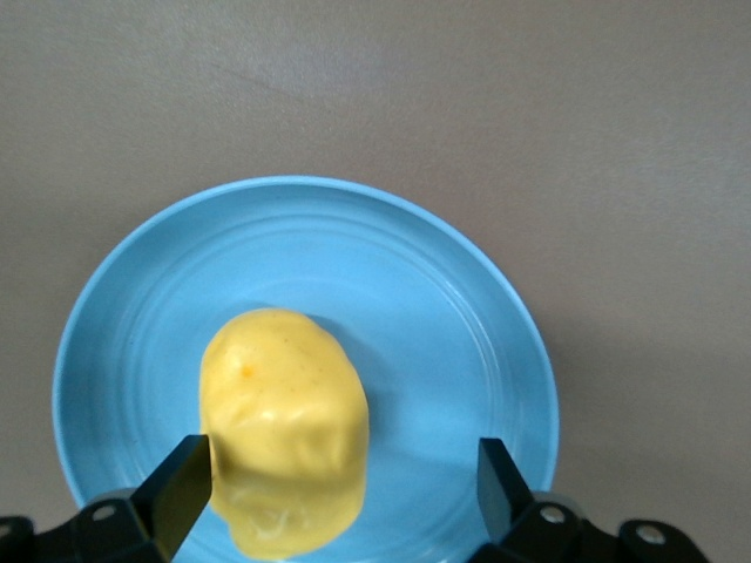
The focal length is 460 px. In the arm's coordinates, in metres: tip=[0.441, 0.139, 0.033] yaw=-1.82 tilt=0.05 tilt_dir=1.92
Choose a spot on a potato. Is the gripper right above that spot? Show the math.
Potato: at (285, 436)
Spot straight below the gripper: (348, 448)
Error right in the picture ≈ -0.019 m
Error up in the picture ≈ 0.011 m
Picture right, in the arm's axes = (cos(yaw), sin(yaw)) = (cos(-1.82), sin(-1.82)) = (-0.247, -0.969)
Picture up, in the arm's axes = (-sin(yaw), cos(yaw)) = (0.969, -0.247)
Move = error right × picture right + error up × picture up = -0.019 × (-0.247, -0.969) + 0.011 × (0.969, -0.247) = (0.015, 0.016) m
New position = tip + move = (0.441, 0.139) + (0.015, 0.016) = (0.456, 0.155) m
Distance to move = √(0.015² + 0.016²) = 0.022 m
Lined up (within 0.02 m)? 0.022 ≥ 0.02, so no
